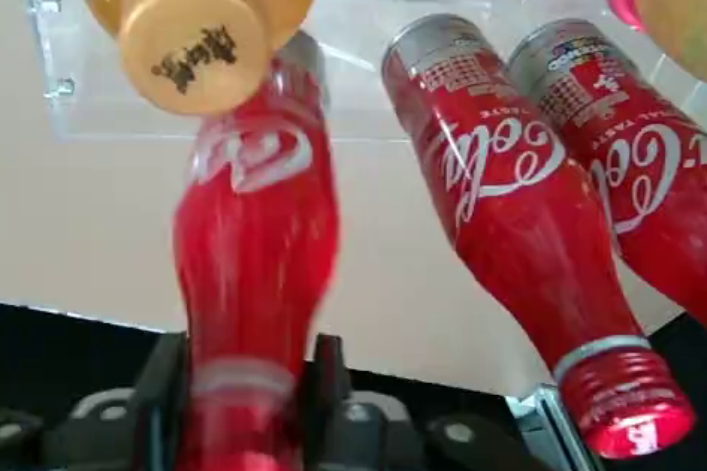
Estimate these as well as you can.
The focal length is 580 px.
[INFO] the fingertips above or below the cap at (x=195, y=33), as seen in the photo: below
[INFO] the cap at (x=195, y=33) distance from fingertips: 91 millimeters
